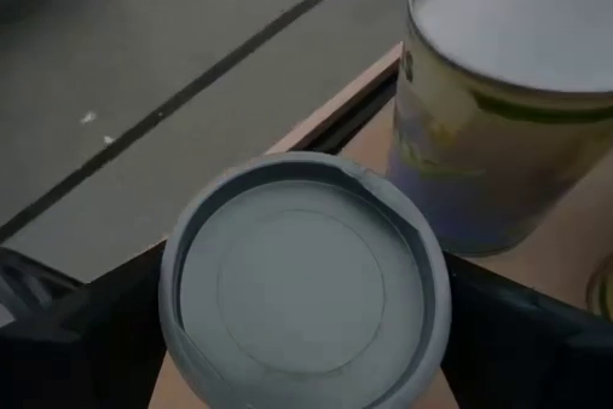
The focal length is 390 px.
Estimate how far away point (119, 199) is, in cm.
135.3
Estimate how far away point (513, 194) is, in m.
0.12
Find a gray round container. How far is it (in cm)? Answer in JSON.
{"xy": [306, 287], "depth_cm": 8.9}
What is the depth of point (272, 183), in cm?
9.9
